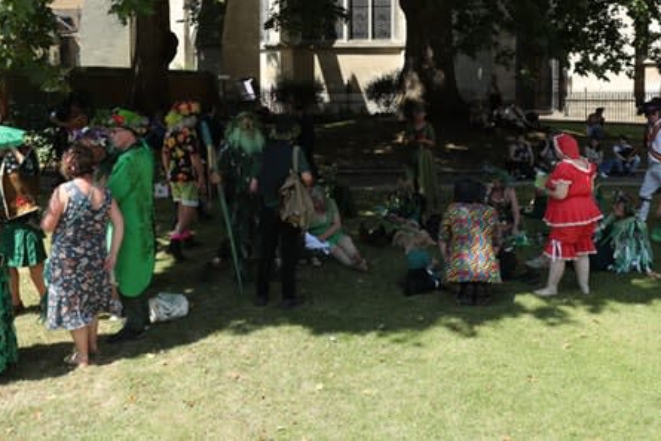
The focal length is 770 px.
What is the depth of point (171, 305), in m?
7.012
